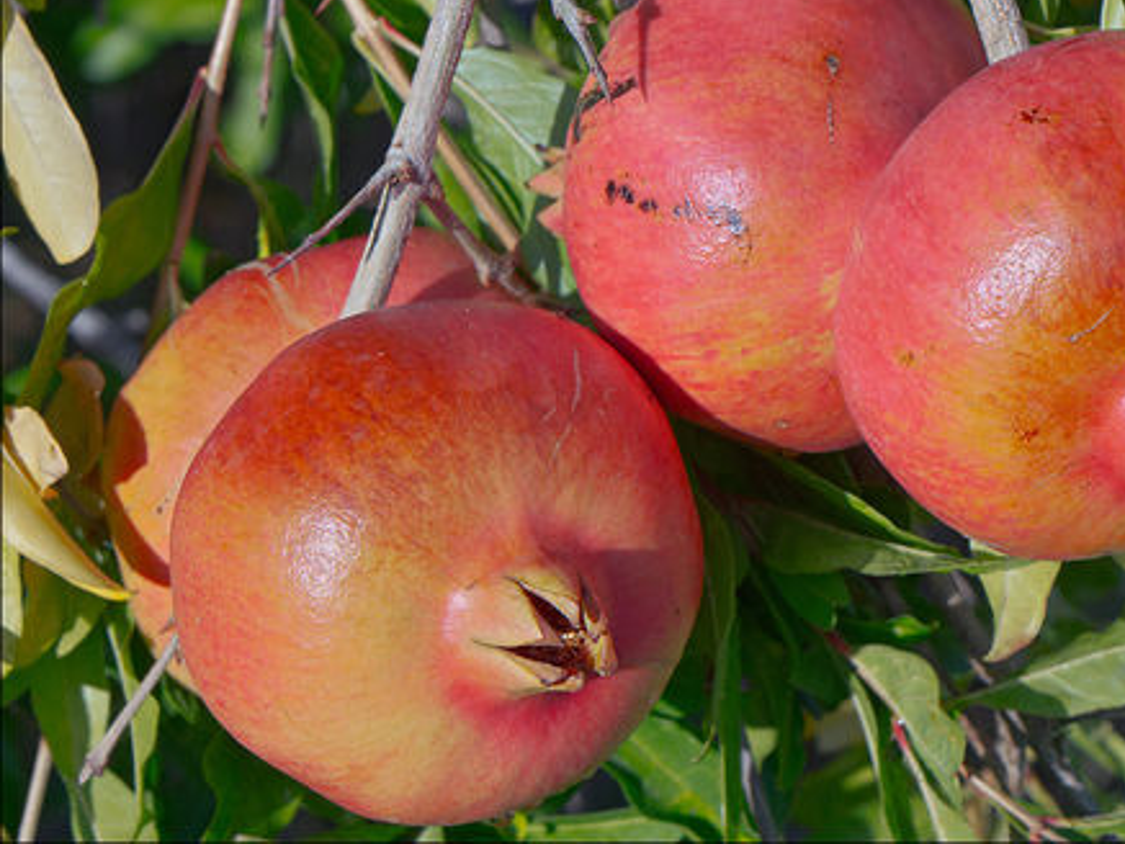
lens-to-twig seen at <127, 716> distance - 36.9 centimeters.
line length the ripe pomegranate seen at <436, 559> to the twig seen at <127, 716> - 6.4 centimeters.
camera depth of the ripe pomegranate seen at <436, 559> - 34.7 centimeters.
